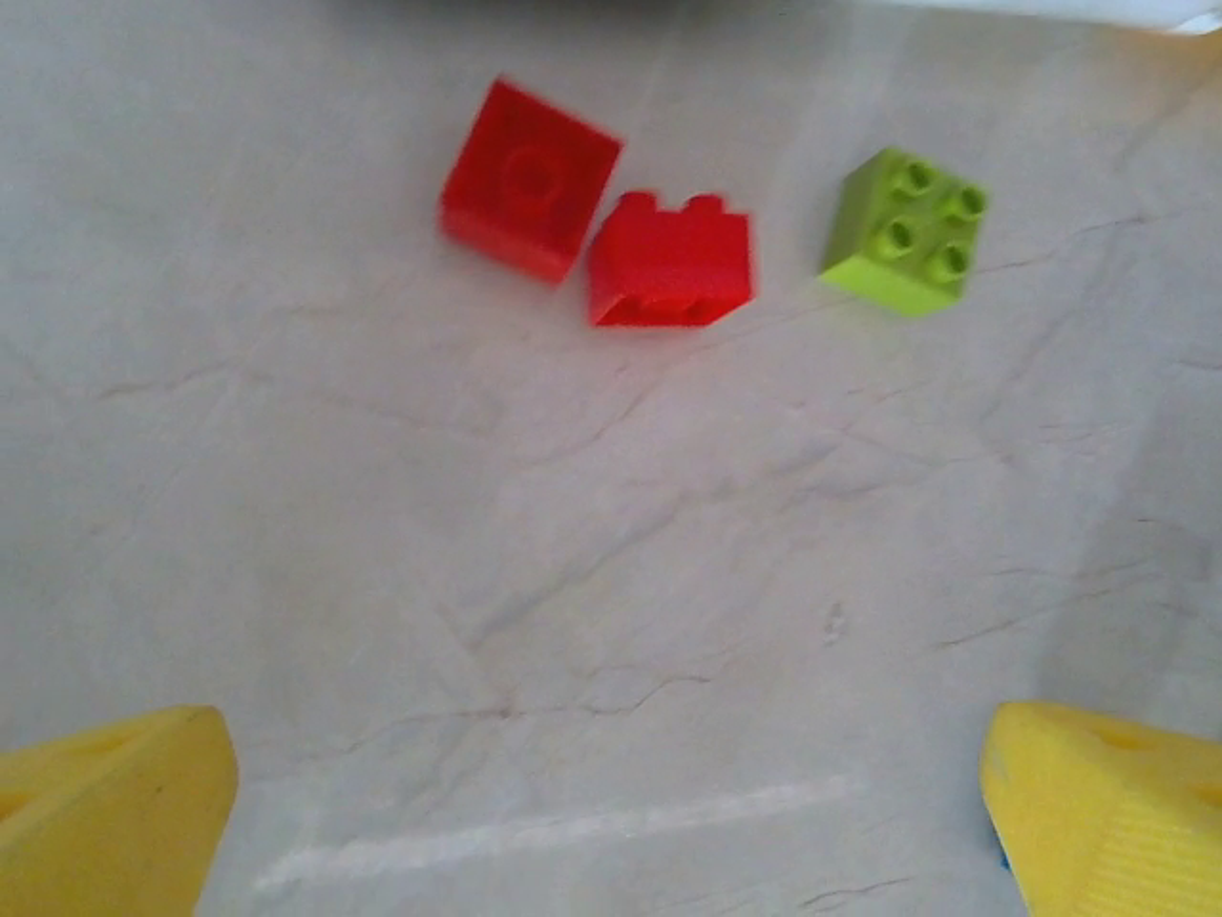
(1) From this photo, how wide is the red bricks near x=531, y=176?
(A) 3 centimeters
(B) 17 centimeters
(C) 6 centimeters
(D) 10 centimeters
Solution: (A)
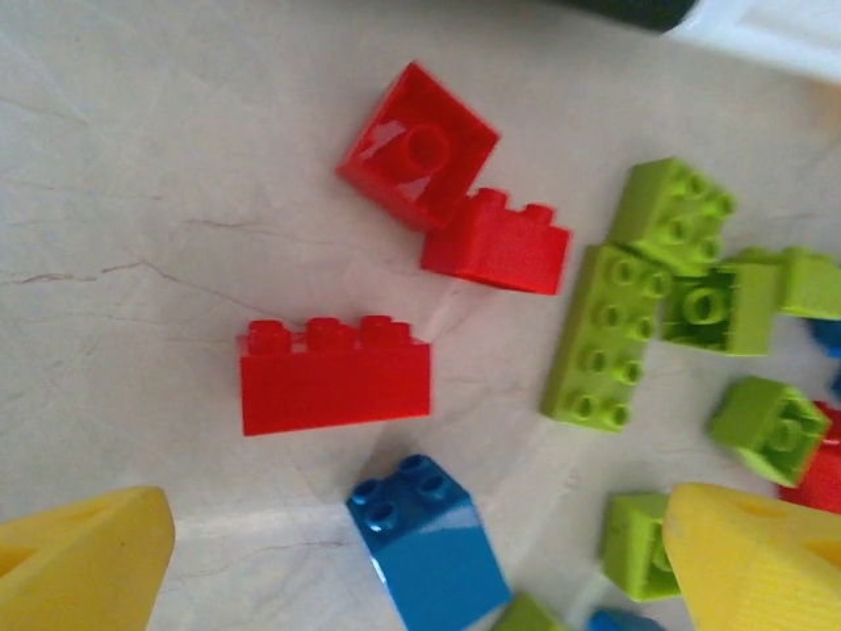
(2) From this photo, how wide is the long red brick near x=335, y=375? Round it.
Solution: 3 centimeters
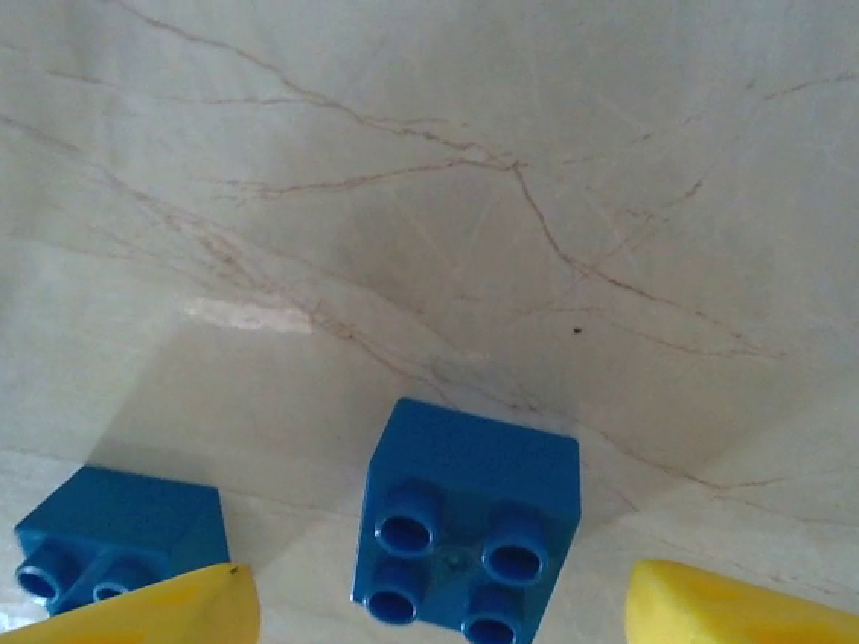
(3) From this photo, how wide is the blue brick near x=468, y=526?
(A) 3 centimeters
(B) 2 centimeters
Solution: (A)
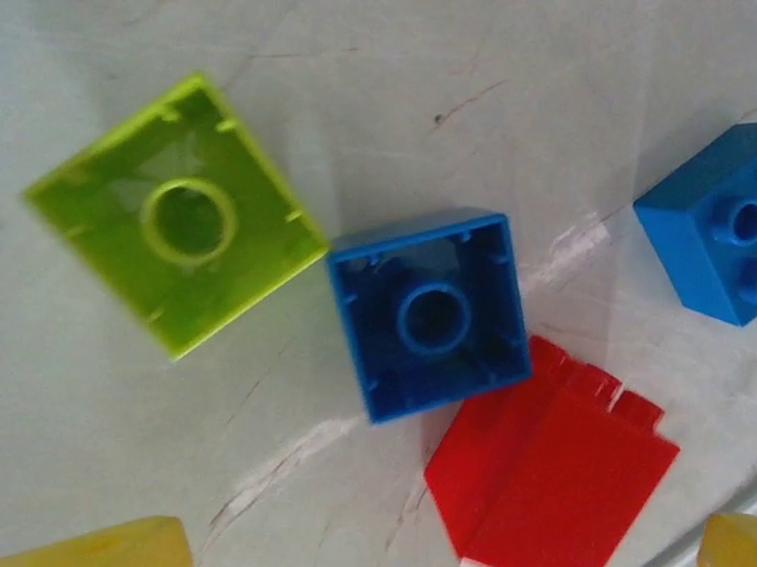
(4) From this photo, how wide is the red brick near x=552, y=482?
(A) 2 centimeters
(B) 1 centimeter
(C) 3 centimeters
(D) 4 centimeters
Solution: (D)
